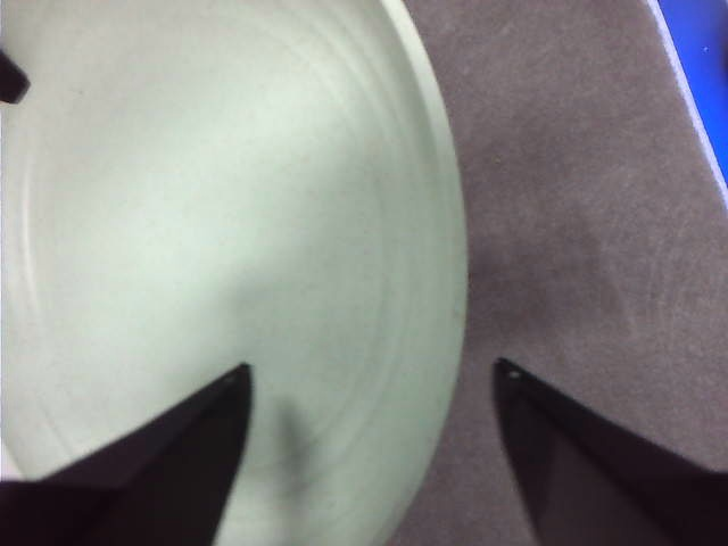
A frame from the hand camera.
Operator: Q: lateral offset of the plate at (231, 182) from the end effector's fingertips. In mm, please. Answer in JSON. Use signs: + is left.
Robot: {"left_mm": 43}
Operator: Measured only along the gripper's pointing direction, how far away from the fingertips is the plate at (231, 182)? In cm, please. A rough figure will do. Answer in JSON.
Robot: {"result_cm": 4}
